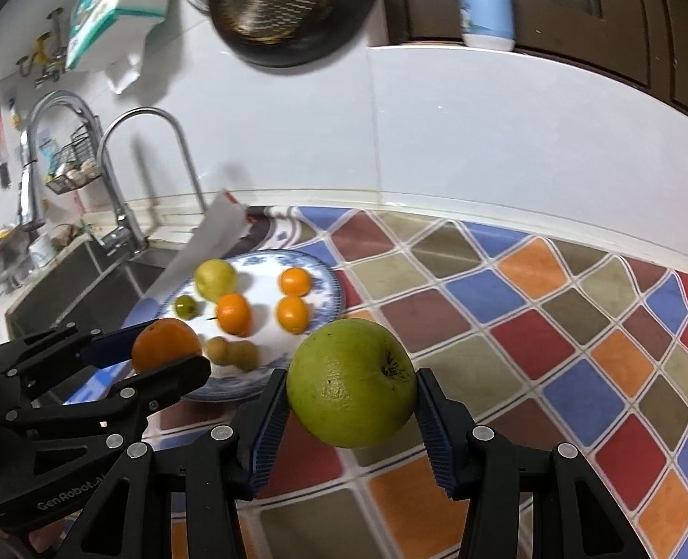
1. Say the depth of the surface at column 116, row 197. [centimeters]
Approx. 44.9 cm
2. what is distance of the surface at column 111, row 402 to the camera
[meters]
Approx. 0.085 m
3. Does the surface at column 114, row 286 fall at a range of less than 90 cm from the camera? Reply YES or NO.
YES
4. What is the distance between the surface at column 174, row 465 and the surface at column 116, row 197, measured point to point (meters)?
Approx. 0.596 m
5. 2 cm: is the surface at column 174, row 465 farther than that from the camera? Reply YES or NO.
YES
